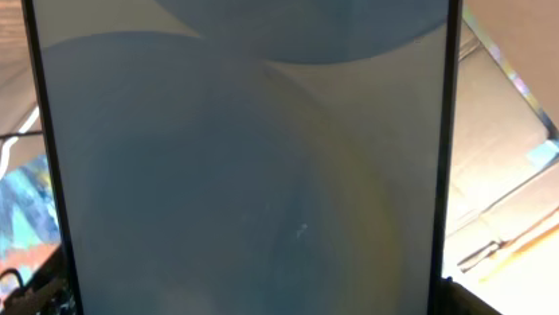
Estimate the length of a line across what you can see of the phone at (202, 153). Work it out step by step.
Actual size ≈ 7.7 cm
Opposite edges: (47, 153), (450, 153)
Size in pixels = 450 − 47 = 403 px
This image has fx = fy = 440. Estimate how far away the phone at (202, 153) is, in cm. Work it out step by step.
Depth = focal length × actual size ÷ size in pixels = 440 × 7.7 ÷ 403 = 8.4 cm
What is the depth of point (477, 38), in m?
0.88
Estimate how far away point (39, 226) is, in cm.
105.7
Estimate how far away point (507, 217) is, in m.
0.97
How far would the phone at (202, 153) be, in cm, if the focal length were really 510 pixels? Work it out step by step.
Depth = focal length × actual size ÷ size in pixels = 510 × 7.7 ÷ 403 = 9.7 cm
